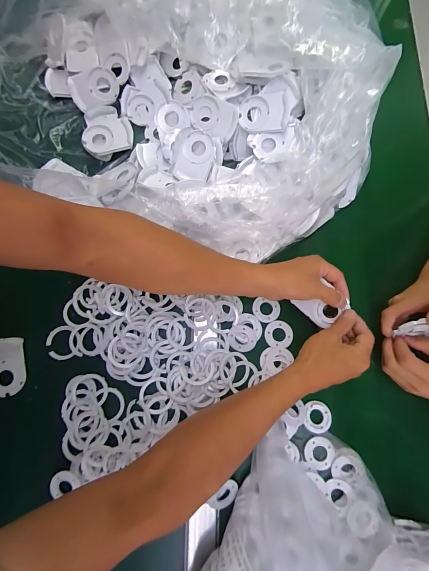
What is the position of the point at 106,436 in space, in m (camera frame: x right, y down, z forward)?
(-0.152, 0.213, 0.405)

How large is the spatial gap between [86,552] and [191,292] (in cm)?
26.9

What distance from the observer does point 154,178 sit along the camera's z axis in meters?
0.48

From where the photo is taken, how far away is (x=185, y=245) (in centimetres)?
35.5

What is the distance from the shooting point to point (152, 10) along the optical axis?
1.654 feet

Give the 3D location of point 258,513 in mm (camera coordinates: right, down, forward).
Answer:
(58, 300, 377)

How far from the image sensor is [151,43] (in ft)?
1.70

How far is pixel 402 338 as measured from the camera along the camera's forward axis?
0.40 metres

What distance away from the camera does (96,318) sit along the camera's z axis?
453mm

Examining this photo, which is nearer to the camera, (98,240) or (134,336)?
(98,240)

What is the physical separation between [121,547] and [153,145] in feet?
1.81

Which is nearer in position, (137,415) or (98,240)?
(98,240)

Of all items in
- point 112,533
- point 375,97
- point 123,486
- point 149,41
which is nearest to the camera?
point 112,533

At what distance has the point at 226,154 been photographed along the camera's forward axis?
1.727 ft

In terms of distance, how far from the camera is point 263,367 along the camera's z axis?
0.44m

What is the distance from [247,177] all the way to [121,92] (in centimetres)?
29.1

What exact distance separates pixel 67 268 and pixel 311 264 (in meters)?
0.31

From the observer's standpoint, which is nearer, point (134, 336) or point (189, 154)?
point (134, 336)

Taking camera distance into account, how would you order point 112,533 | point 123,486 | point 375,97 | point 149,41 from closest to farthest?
point 112,533 → point 123,486 → point 375,97 → point 149,41

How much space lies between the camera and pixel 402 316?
16.13 inches

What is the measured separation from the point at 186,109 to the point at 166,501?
0.55 meters

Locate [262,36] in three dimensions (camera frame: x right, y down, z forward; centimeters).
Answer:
(8.2, -42.1, 48.6)

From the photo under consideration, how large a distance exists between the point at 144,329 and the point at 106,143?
0.34 meters
